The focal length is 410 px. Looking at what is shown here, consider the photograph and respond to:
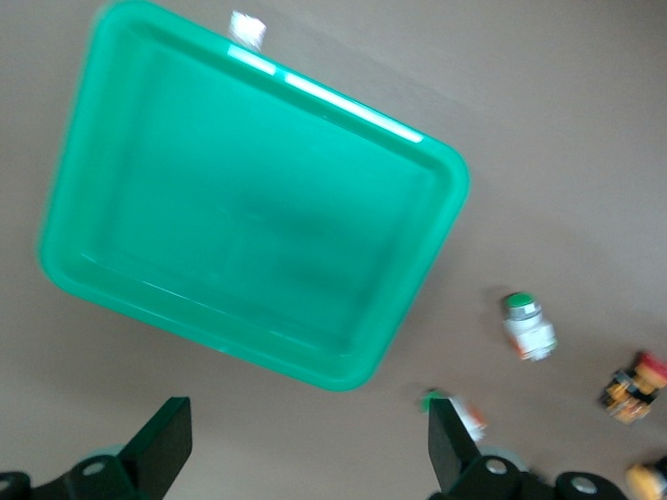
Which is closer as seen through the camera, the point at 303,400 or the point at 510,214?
the point at 510,214

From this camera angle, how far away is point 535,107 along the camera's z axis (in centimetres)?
36.7

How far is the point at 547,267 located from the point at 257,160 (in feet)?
1.02

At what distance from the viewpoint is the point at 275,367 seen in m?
0.42

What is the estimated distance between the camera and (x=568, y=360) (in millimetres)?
455

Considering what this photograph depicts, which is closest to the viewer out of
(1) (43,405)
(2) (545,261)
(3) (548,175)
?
(3) (548,175)

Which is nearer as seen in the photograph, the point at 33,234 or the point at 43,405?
the point at 33,234

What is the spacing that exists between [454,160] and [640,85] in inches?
7.16

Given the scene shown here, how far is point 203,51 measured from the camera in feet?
1.10

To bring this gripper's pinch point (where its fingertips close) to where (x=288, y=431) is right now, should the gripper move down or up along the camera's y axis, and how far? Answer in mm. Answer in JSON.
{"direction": "down", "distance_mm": 148}

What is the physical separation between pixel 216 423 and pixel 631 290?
19.10 inches

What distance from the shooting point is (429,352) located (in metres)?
0.45

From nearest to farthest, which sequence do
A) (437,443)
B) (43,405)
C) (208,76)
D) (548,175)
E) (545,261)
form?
(437,443) → (208,76) → (548,175) → (545,261) → (43,405)

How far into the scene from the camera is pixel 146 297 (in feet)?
1.34

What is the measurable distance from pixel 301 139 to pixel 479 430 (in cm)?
39.2

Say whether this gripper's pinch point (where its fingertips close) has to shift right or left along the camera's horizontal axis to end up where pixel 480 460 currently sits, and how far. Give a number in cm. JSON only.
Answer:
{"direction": "right", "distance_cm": 4.9}

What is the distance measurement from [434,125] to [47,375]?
1.601 feet

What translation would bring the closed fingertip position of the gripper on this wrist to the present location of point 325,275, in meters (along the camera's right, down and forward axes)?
(-0.001, -0.041, 0.251)

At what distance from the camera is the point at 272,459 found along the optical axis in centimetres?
49.0

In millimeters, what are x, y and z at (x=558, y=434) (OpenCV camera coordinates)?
(270, 220, 489)

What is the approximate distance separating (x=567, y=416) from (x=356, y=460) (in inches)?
10.21

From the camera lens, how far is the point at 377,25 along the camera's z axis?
1.121 feet

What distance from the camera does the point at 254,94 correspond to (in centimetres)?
35.9

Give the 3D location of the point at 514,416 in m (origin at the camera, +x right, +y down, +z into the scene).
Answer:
(0.212, 0.193, 0.478)

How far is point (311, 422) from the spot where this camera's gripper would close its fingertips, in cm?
33.9

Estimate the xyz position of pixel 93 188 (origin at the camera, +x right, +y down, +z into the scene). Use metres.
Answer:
(-0.228, -0.062, 0.376)

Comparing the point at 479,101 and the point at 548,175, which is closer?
the point at 479,101
